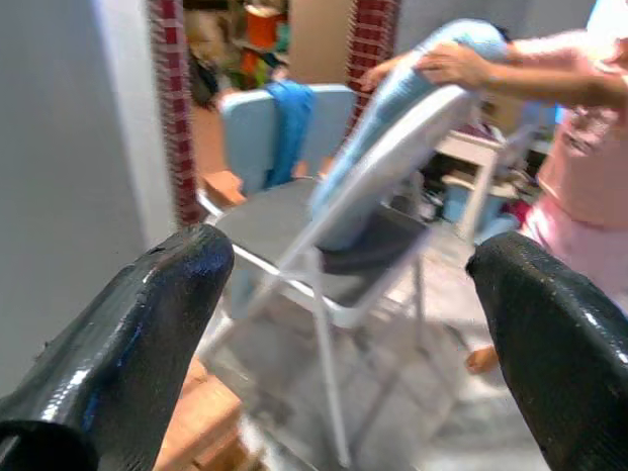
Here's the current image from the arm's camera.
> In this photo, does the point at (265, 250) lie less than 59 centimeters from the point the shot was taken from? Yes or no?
no
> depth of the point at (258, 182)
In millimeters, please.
It's 981 millimeters away.
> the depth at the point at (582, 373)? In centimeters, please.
Its depth is about 6 centimeters.
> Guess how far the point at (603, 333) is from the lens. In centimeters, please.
The camera is 6 centimeters from the point at (603, 333).
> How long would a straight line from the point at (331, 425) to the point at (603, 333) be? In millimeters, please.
Roughly 976 millimeters in a straight line.
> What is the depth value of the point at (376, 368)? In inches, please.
Close to 43 inches.
